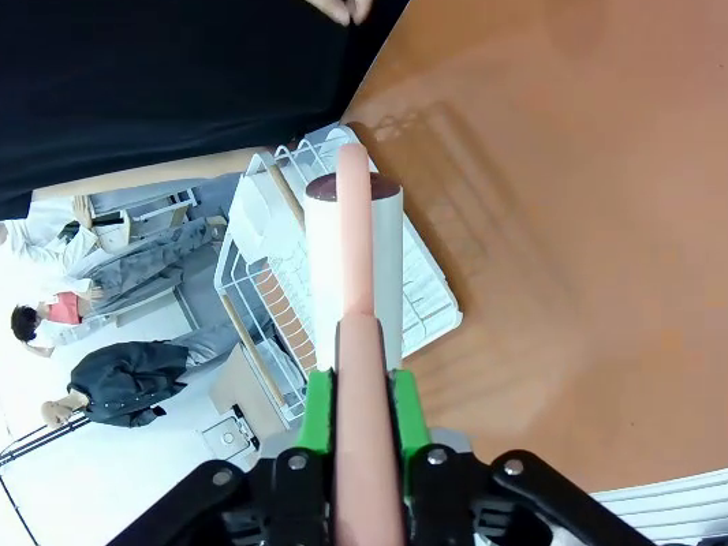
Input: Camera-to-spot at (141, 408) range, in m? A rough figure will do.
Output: That's 2.7 m.
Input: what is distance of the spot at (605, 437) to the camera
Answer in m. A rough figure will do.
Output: Somewhere near 0.5 m.
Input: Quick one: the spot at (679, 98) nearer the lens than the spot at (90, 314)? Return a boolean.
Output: true
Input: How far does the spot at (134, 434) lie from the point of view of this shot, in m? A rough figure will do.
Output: 3.0 m from the camera.
